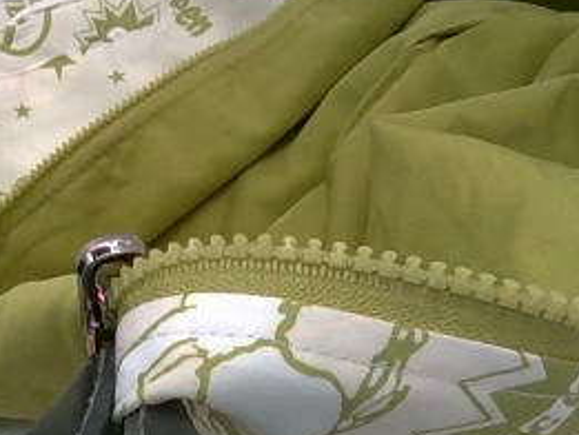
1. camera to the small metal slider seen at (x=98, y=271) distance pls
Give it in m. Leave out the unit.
0.133
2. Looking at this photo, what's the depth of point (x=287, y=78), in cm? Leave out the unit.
34.1
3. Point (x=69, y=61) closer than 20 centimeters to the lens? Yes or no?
No.
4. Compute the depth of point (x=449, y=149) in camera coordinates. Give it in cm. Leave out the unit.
23.9
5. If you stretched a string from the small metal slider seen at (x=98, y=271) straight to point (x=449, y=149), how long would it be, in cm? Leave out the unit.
13.0
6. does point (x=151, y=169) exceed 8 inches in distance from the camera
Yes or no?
Yes.
